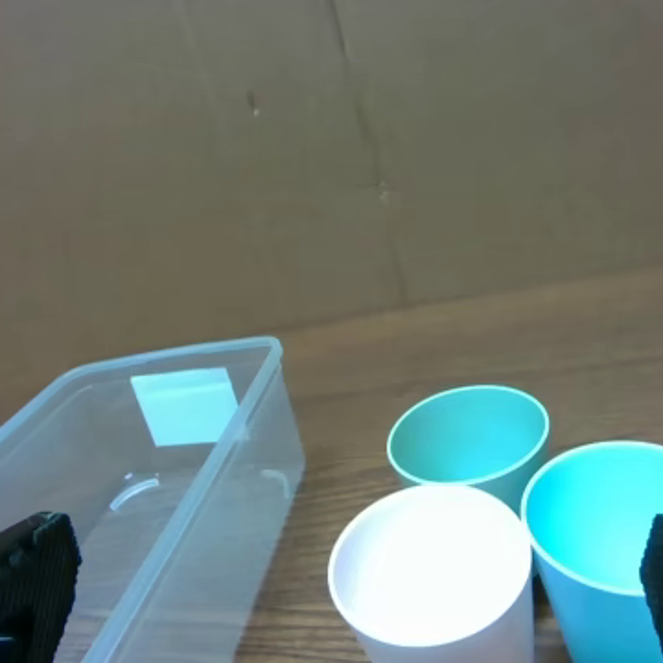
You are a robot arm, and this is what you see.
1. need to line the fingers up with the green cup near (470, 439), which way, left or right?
right
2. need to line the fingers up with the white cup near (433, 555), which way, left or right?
right
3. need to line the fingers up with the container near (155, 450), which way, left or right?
left
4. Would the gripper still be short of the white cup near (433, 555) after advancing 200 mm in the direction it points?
no
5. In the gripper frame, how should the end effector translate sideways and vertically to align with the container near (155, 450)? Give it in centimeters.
left: 15.6 cm, then down: 21.0 cm
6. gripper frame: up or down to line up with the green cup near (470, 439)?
down
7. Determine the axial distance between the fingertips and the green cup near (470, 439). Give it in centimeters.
roughly 20.1 cm
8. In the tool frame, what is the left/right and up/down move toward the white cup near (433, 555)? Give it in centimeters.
right: 3.2 cm, then down: 10.9 cm
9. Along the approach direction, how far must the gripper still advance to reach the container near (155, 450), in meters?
roughly 0.313 m
